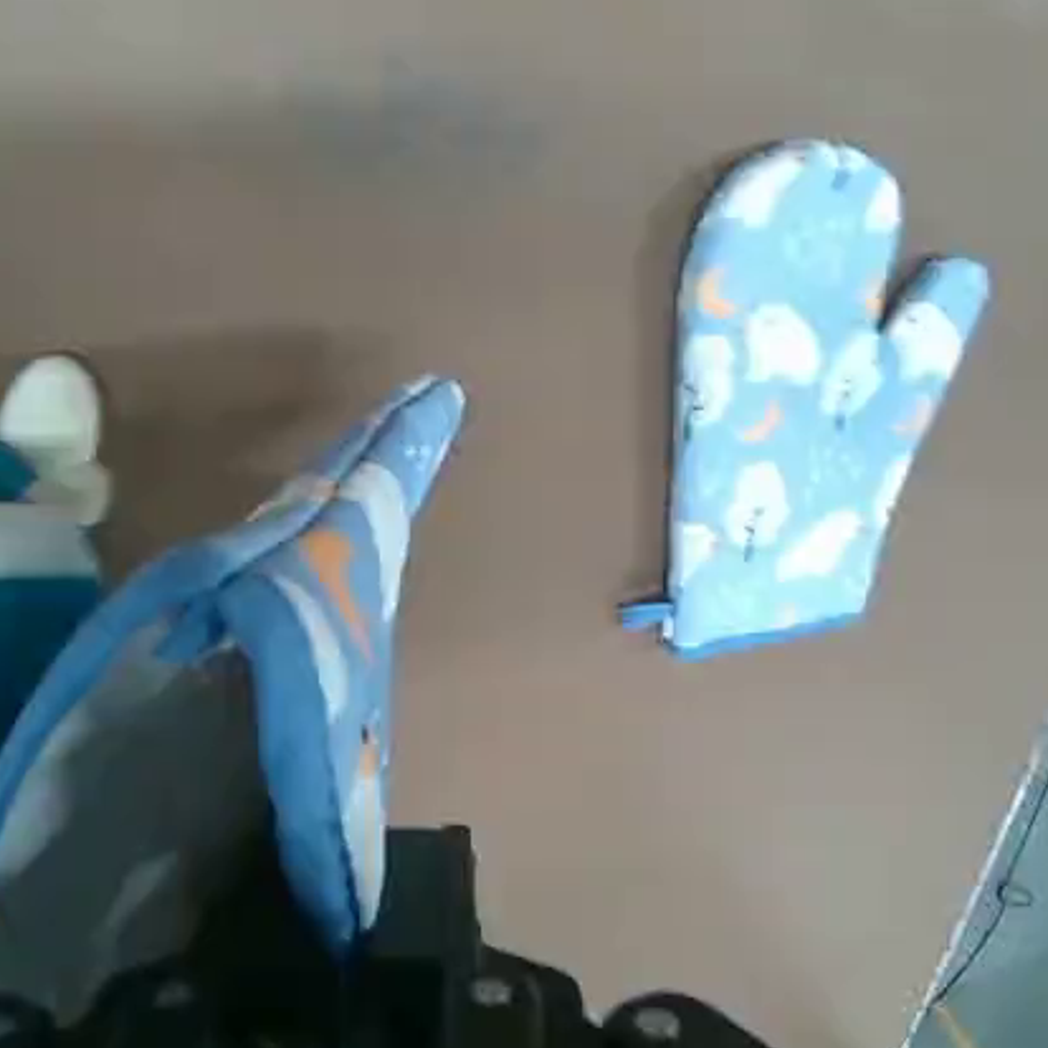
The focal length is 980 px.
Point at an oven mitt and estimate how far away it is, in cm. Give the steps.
Location: (811, 383)
Opposite edges: (687, 653), (879, 166)
Apparent size = sqrt((879 - 687)**2 + (653 - 166)**2) = 523 px
Real size ~ 25.5 cm
Distance = focal length * real size / apparent size = 980 * 25.5 / 523 = 47.8 cm
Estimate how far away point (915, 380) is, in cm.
49.5
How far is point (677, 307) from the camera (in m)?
0.455
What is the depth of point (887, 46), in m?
0.425
